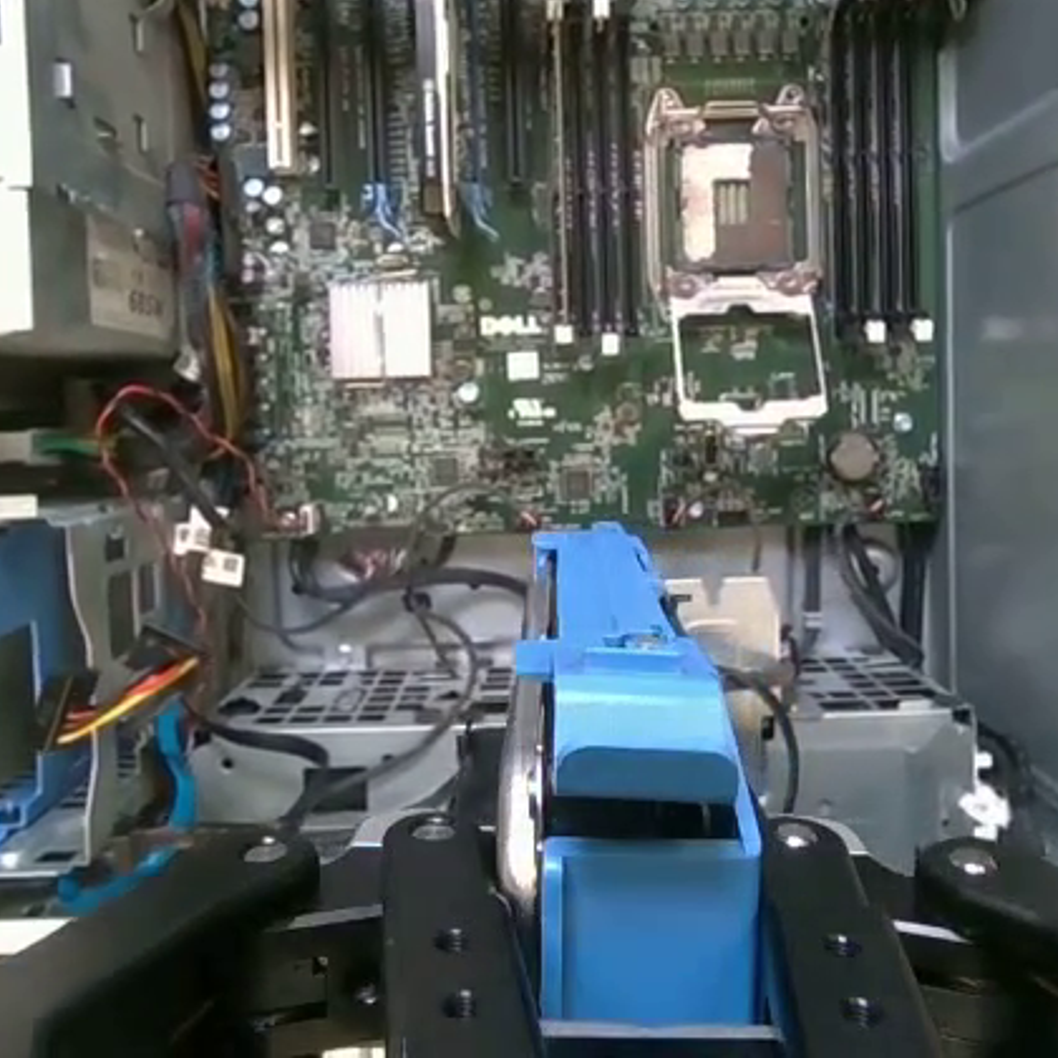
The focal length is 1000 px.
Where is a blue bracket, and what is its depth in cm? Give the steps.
Pixel: (648, 920)
Edges: (550, 783), (741, 769)
Size in pixels = sqrt((741 - 550)**2 + (783 - 769)**2) = 192 px
Actual size ~ 2.0 cm
Distance = focal length * actual size / size in pixels = 1000 * 2.0 / 192 = 10.4 cm
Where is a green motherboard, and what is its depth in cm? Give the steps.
Pixel: (575, 149)
Edges: (227, 201), (932, 188)
Size in pixels = sqrt((932 - 227)**2 + (201 - 188)**2) = 705 px
Actual size ~ 31.3 cm
Distance = focal length * actual size / size in pixels = 1000 * 31.3 / 705 = 44.4 cm
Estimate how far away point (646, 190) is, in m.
0.441
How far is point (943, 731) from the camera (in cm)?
34.0
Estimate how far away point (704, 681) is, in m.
0.115
